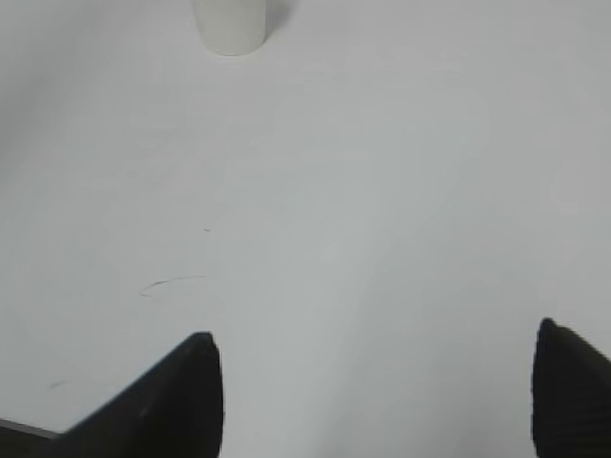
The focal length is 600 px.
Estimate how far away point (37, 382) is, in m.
0.324
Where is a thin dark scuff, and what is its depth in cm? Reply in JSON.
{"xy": [172, 282], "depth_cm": 37.0}
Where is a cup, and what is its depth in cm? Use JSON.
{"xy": [229, 9], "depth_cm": 45.8}
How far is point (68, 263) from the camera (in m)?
0.370
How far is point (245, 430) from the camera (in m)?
0.322
